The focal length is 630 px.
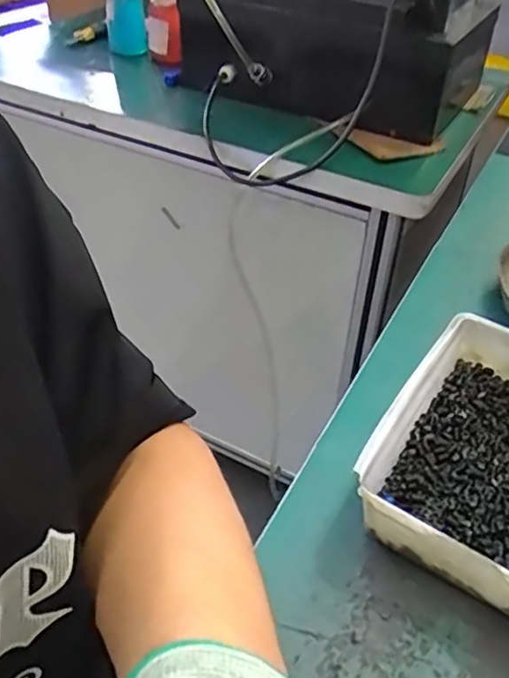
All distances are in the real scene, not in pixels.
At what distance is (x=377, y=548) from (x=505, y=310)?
0.890 ft

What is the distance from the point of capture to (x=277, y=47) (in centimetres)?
86.6

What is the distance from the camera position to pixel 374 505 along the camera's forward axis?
355 millimetres

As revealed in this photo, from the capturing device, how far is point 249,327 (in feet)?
2.974

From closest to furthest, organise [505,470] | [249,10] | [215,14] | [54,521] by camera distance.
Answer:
[54,521]
[505,470]
[215,14]
[249,10]

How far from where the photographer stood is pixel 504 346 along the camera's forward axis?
1.552 ft

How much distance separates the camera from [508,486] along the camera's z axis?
40.1 cm

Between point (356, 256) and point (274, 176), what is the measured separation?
6.07 inches

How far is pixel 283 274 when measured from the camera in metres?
0.863

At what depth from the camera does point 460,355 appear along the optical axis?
19.31 inches

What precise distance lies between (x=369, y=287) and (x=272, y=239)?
0.497 ft

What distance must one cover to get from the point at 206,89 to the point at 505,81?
1.813ft

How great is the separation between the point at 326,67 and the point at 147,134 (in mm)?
252

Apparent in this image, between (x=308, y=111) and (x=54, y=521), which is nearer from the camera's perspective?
(x=54, y=521)

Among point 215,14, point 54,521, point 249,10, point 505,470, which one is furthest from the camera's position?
point 249,10

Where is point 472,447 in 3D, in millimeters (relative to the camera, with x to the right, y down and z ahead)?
(148, 73, 424)

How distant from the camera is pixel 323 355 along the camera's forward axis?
0.896 meters

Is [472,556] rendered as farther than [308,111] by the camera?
No

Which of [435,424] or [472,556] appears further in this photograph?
[435,424]

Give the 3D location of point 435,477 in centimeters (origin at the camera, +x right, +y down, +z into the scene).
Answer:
(11.6, 8.8, 40.1)

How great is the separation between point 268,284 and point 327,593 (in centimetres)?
54.9

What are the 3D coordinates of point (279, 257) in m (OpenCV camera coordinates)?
(0.035, -0.112, 0.855)

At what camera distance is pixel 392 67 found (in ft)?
2.665
